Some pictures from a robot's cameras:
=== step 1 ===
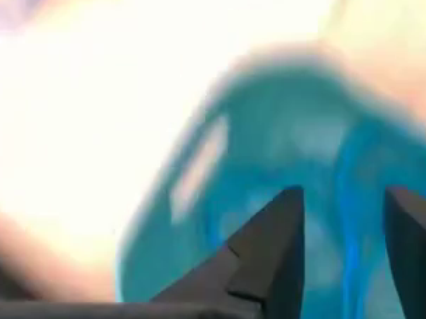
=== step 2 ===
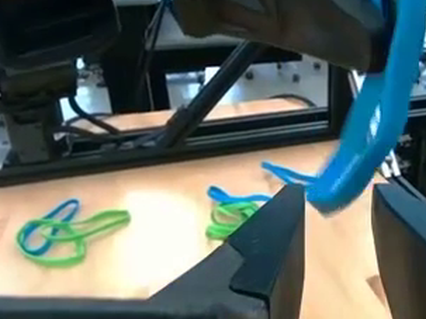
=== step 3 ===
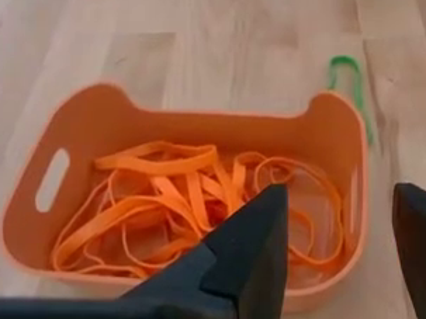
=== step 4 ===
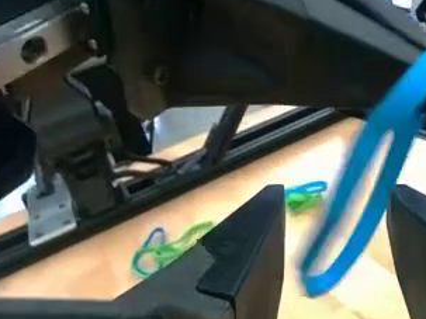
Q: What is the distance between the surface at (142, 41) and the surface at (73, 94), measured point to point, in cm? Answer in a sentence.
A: The direct distance between the surface at (142, 41) and the surface at (73, 94) works out to 41.7 cm.
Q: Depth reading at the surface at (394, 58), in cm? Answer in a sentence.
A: The z-distance from the camera to the surface at (394, 58) is 9.6 cm.
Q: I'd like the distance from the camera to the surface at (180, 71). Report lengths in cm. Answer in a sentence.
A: The depth at the surface at (180, 71) is 12.6 cm.
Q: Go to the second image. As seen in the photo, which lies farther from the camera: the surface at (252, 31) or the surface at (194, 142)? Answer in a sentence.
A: Checking the surface at (252, 31) against the surface at (194, 142), the farther from the camera turns out to be the surface at (194, 142).
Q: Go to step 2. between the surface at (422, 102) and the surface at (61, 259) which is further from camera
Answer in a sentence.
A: Between the surface at (422, 102) and the surface at (61, 259), the more distant from the lens is the surface at (422, 102).
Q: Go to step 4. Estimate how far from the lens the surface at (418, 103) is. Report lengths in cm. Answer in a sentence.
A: The camera sees the surface at (418, 103) at a depth of 9.1 cm.
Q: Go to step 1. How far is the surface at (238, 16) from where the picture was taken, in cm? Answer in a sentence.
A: Measured from the camera, the surface at (238, 16) is 18.4 cm away.
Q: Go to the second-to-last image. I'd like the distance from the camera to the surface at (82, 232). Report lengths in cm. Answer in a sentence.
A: The surface at (82, 232) lies at roughly 22.3 cm from the camera.
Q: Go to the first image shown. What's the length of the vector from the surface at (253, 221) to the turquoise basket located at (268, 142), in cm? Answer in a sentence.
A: A string stretched from the surface at (253, 221) to the turquoise basket located at (268, 142) would measure 10.1 cm.
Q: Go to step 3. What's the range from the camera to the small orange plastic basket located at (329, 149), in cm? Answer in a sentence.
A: In camera coordinates, the small orange plastic basket located at (329, 149) has a depth of 23.6 cm.
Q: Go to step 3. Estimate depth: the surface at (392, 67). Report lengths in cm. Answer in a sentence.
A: From where the picture was taken, the surface at (392, 67) is about 29.4 cm away.
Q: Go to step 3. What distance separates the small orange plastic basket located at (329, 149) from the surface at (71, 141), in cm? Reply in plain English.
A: Straight-line distance, the small orange plastic basket located at (329, 149) to the surface at (71, 141): 13.3 cm.
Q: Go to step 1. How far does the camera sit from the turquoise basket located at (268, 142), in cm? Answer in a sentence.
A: The distance between the lens and the turquoise basket located at (268, 142) is 18.2 cm.
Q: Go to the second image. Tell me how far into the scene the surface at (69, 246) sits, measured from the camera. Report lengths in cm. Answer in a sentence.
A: The camera is separated from the surface at (69, 246) by 42.3 cm.
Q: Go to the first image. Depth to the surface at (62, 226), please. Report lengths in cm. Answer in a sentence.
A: The estimated depth of the surface at (62, 226) from the camera is 22.3 cm.
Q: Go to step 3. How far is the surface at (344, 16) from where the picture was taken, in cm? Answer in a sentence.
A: Seen from the camera, the surface at (344, 16) lies at a depth of 33.0 cm.
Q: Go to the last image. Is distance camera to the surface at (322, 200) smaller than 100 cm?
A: yes
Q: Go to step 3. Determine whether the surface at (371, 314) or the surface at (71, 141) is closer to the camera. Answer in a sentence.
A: Of the surface at (371, 314) and the surface at (71, 141), nearest the camera position is the surface at (371, 314).
